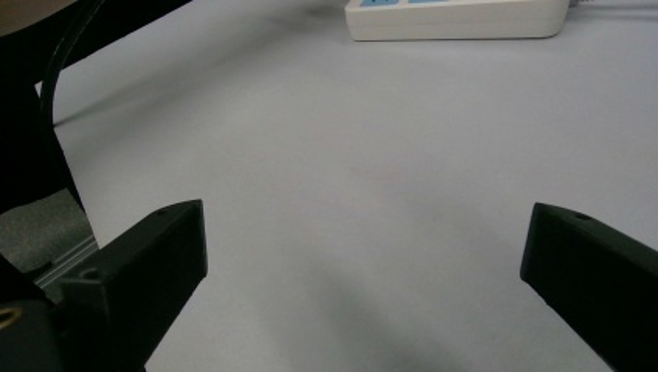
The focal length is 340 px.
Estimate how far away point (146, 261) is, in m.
0.069
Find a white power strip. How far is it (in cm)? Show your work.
Location: (382, 19)
Endpoints: (346, 20), (564, 20)
Apparent size = 564 - 346 = 218 px
Real size ≈ 16.1 cm
Distance from the camera = focal length * real size / apparent size = 340 * 16.1 / 218 = 25.1 cm
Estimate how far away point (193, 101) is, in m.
0.319
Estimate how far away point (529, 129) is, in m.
0.192
